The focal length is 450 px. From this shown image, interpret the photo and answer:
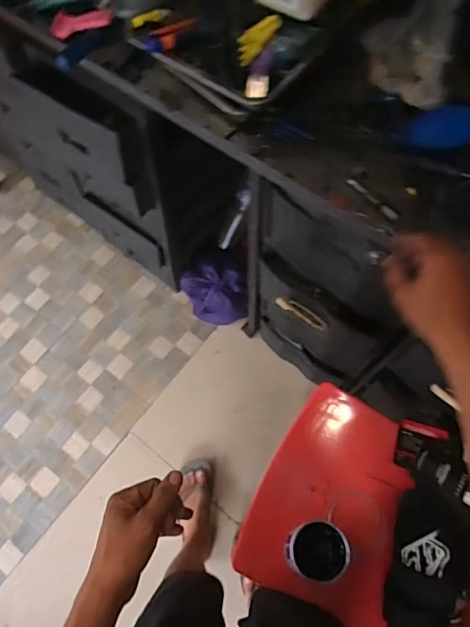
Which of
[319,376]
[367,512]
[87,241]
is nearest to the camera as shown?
[367,512]

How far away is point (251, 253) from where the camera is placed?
102.2cm

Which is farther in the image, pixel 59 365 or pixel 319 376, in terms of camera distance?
pixel 59 365

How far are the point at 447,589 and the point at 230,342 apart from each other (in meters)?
0.862

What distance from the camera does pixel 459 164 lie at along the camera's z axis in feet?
2.179

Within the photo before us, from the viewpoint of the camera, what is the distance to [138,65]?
0.795 meters

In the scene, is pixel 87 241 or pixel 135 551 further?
pixel 87 241

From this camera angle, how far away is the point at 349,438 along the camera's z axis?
945mm

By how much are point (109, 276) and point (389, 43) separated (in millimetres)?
1145

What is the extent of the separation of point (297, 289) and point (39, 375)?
3.172 feet

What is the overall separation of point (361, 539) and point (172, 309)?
932 millimetres

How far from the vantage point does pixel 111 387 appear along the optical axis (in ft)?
4.745

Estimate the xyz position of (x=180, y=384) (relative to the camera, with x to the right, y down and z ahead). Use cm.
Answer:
(-17.2, 22.7, 143.7)

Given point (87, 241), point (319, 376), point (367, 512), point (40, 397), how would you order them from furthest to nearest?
point (87, 241) > point (40, 397) > point (319, 376) > point (367, 512)

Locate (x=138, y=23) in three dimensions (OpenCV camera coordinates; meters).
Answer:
(-0.150, -0.454, 0.708)

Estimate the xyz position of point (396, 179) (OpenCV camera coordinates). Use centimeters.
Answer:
(24.6, -20.5, 69.1)

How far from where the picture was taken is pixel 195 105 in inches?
30.40

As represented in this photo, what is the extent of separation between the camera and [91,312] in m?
1.545

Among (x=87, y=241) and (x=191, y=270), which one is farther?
(x=87, y=241)

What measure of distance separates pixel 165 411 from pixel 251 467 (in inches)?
12.48

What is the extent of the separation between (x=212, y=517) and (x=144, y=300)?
0.731m

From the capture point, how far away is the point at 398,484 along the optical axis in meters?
0.903

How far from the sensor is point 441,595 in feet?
2.694
